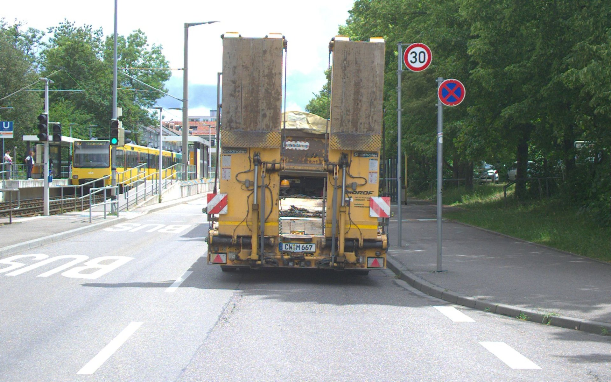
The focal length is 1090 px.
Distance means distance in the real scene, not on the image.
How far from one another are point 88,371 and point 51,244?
1341 cm

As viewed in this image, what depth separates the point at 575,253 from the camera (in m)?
20.9

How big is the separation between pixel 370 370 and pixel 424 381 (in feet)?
2.18

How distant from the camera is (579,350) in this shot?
10106mm

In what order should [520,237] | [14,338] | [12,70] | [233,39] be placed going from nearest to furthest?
[14,338] < [233,39] < [520,237] < [12,70]

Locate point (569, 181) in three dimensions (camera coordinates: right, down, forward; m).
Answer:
(9.83, -0.20, 40.31)

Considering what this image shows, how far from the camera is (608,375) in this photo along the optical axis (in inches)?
351

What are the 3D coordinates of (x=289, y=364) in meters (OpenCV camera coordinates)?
(-0.12, 1.46, 9.01)

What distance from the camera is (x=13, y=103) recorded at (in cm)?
7244

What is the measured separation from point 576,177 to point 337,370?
27.1m

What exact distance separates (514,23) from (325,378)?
12.5 meters

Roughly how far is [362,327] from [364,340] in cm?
82

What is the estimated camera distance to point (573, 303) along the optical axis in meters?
13.0

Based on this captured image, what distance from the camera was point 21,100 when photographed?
239ft

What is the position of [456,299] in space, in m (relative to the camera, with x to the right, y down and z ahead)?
(1.92, 1.41, 13.76)

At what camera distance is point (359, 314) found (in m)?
12.6

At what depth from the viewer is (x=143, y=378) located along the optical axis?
27.5ft

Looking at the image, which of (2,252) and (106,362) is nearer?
(106,362)

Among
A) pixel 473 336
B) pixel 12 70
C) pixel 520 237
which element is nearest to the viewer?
pixel 473 336

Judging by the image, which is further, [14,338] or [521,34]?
[521,34]

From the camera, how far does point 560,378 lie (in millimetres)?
8625

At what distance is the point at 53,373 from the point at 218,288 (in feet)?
22.0

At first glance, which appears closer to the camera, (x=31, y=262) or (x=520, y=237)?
(x=31, y=262)
